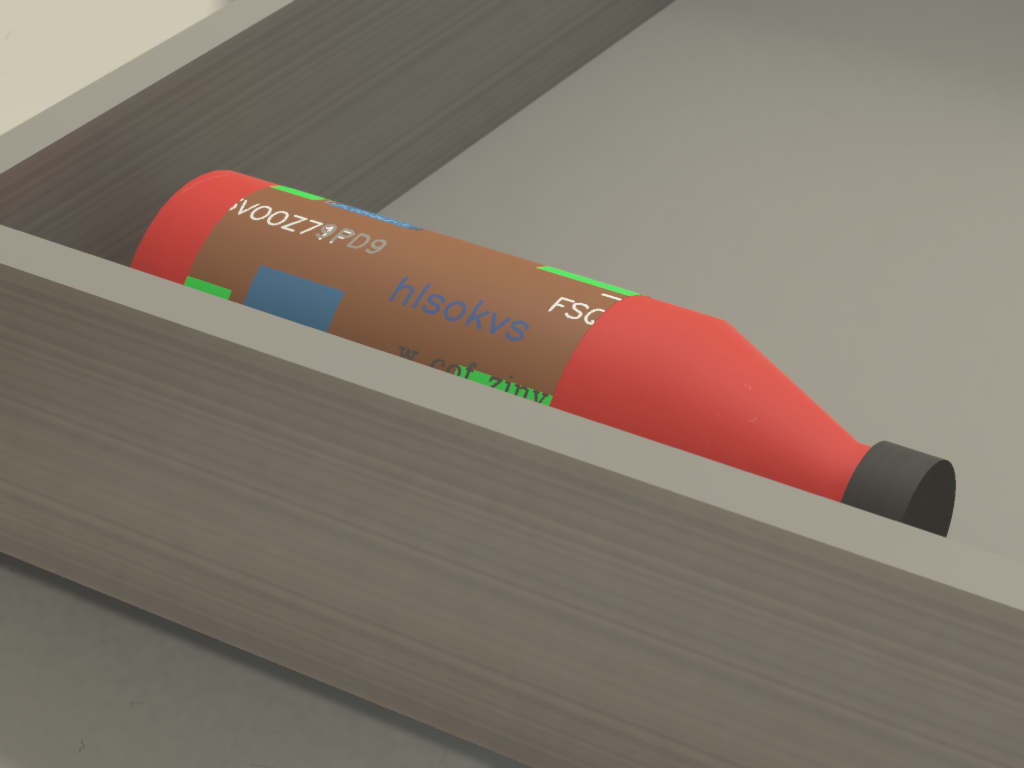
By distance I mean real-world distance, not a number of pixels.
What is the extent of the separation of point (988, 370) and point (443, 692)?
0.180 m

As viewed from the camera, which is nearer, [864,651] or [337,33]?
[864,651]

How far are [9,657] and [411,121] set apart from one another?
0.696 ft

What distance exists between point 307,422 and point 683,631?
3.30 inches

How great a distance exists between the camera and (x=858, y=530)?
1.489ft

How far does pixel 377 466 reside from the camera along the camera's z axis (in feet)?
1.647

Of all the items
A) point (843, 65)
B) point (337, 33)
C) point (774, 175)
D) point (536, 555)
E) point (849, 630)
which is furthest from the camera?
point (843, 65)

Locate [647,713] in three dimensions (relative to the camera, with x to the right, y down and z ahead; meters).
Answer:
(0.025, 0.061, 0.493)

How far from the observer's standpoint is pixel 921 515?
0.524 metres

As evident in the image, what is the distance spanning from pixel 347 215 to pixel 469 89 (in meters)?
0.151

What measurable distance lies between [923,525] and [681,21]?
1.016ft

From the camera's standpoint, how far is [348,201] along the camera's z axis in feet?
2.259

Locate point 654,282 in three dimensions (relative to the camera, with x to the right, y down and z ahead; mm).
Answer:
(36, -25, 670)

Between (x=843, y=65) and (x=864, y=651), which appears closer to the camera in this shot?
(x=864, y=651)

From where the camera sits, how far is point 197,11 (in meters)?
0.825

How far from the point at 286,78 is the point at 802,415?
181 mm

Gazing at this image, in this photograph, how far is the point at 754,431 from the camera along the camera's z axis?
20.77 inches

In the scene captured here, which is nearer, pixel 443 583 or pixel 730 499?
pixel 730 499

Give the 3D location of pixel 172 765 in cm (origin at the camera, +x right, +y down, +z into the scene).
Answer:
(-6.6, 7.4, 52.2)

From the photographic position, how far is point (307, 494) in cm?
51.6

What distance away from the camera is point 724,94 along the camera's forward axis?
0.760 metres

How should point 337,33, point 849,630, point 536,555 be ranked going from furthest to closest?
1. point 337,33
2. point 536,555
3. point 849,630

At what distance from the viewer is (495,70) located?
73.4 cm
